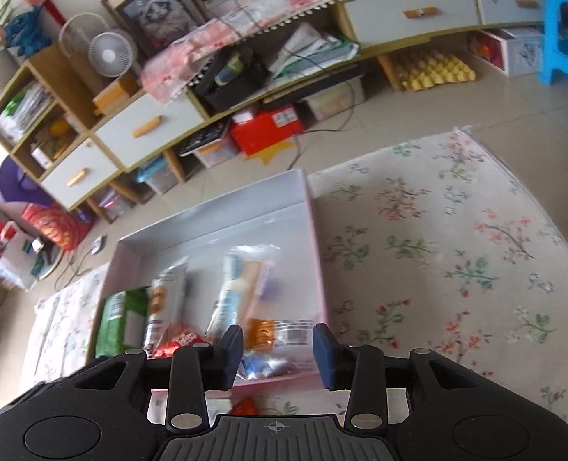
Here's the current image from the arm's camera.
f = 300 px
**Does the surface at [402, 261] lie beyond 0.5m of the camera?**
no

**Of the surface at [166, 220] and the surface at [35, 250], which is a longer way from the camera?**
The surface at [35, 250] is the farther one.

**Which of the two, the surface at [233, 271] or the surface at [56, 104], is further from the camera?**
The surface at [56, 104] is the farther one.

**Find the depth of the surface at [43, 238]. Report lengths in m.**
Its depth is about 1.323m.

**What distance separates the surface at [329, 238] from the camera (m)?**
It's roughly 0.279m from the lens.

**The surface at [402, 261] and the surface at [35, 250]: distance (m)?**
Roughly 1.833m.

